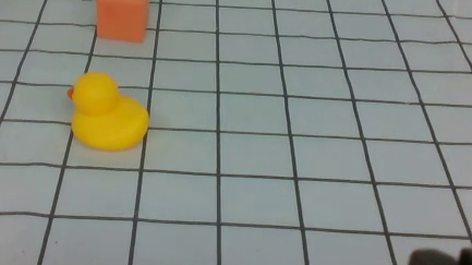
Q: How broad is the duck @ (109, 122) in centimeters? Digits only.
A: 5.2
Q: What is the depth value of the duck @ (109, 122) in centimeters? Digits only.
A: 39.4
